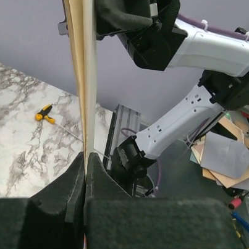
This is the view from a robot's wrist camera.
<question>Does the camera see the spot at pixel 153,39 from a shorter distance than the spot at pixel 6,83? Return a boolean.</question>
<answer>True</answer>
<question>Determine whether the spot at pixel 214,184 or the spot at pixel 48,177 is closer to the camera.</question>
<answer>The spot at pixel 48,177.</answer>
<question>From this vantage point, how far off is the spot at pixel 192,139?</question>
<answer>36.0 inches.</answer>
<question>depth of the spot at pixel 62,143</question>
<answer>26.6 inches.</answer>
<question>Along the viewing direction, how far away is the spot at pixel 72,245?</question>
<answer>2.5 inches.</answer>
<question>How far do you reckon the spot at pixel 192,139 is from the spot at pixel 214,184?</question>
<answer>6.7 inches.</answer>
